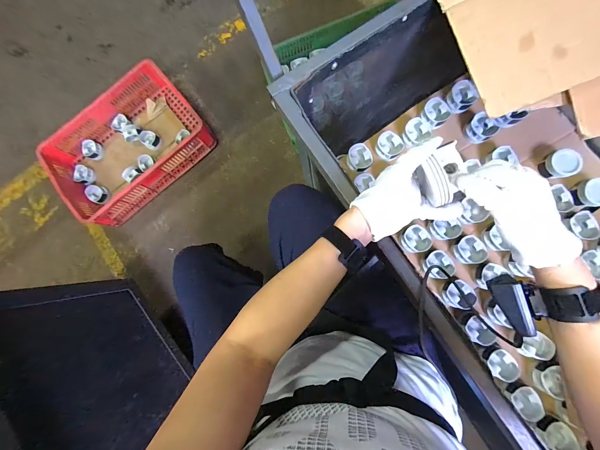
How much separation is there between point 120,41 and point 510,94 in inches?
64.33

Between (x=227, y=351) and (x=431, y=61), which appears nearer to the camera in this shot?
(x=227, y=351)

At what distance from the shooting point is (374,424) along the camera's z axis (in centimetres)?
23.2

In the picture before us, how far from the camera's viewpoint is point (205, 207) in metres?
1.097

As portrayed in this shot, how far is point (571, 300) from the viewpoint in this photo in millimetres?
267

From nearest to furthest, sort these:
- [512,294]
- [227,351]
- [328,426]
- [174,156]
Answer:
1. [328,426]
2. [227,351]
3. [512,294]
4. [174,156]

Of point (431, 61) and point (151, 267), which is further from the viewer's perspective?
point (151, 267)

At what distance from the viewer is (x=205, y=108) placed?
118.2cm

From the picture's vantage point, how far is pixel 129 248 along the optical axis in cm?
112.5

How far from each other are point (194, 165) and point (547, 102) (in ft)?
3.655

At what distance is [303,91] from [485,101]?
293 mm

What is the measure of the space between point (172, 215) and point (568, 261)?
46.04 inches

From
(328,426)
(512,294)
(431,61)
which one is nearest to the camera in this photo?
(328,426)

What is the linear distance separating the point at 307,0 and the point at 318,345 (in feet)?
4.976

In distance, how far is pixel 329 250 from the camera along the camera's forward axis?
0.321 m

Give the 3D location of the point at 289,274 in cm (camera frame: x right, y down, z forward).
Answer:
(-1.2, 5.9, 30.6)

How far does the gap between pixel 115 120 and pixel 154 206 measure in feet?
1.380

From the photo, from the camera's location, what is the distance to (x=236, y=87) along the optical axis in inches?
49.23

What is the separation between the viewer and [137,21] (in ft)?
4.209

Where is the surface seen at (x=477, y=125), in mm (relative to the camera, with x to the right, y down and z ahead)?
(508, -285, 733)

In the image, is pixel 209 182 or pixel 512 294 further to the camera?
pixel 209 182

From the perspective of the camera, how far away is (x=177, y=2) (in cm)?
123.8

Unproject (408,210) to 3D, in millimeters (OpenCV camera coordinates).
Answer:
(156, -20, 368)
